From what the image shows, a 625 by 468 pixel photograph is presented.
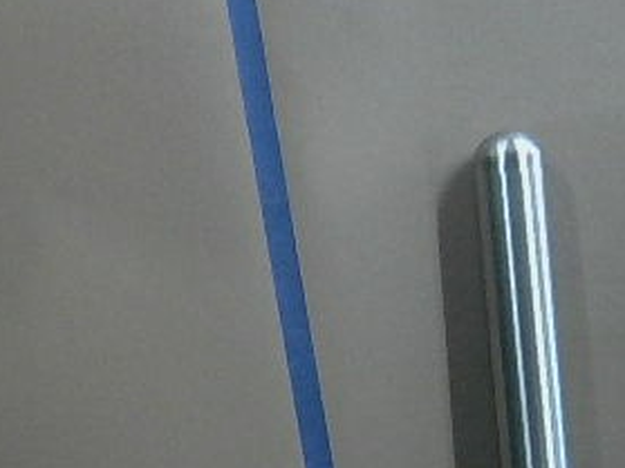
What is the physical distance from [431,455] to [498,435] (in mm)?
25

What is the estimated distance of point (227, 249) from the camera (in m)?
0.359

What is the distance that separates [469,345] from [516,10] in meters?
0.117

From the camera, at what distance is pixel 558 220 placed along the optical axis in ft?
1.202

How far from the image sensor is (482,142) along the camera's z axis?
364mm

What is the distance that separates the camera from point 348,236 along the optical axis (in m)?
0.362

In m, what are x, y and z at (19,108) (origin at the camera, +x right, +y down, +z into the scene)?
(-0.100, -0.043, 0.353)

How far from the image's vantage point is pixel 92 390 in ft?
1.172

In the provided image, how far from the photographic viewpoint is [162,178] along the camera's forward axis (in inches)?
14.04

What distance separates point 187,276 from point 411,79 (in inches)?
4.03

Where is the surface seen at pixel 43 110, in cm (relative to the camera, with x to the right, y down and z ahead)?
(-9.1, -4.2, 35.3)

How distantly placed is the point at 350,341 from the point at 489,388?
5.2cm

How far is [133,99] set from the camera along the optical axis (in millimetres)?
355

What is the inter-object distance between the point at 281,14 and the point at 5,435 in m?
0.173

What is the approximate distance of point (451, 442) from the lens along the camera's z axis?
36.6 cm

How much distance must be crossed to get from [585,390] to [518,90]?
0.108 meters

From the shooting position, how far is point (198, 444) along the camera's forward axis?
1.182 feet

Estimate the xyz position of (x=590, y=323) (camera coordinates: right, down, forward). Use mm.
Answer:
(97, 32, 369)
